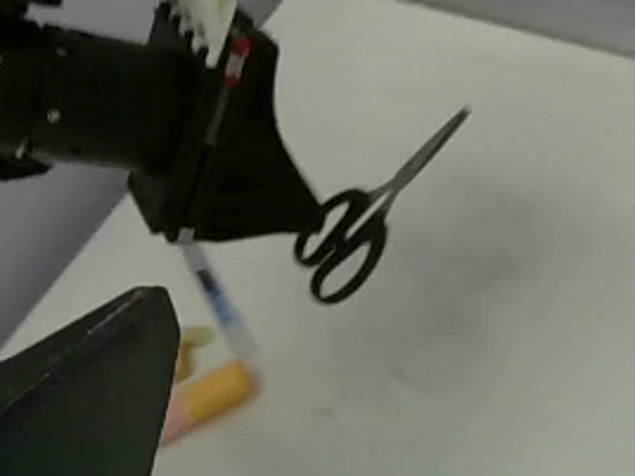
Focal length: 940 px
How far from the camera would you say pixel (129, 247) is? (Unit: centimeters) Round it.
I'd say 72 cm.
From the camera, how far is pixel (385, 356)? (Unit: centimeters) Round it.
Maybe 54 cm.
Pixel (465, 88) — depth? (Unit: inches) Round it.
About 25 in from the camera.
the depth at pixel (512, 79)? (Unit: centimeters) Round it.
Estimated at 61 cm.
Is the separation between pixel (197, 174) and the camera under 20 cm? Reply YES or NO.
NO
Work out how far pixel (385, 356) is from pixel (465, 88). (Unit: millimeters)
It's about 197 mm.
